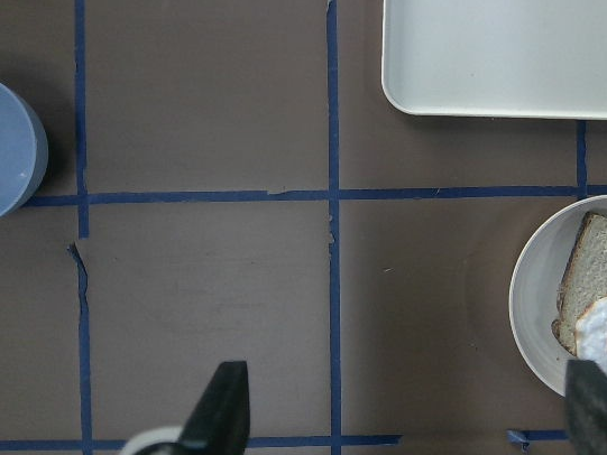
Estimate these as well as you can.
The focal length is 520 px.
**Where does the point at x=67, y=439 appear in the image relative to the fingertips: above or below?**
below

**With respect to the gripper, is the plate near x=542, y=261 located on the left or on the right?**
right

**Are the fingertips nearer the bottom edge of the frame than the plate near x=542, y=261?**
yes

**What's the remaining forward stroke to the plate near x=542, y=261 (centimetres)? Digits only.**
33.2

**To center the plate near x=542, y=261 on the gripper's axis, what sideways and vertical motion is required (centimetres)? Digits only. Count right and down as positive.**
(16.0, 4.9)

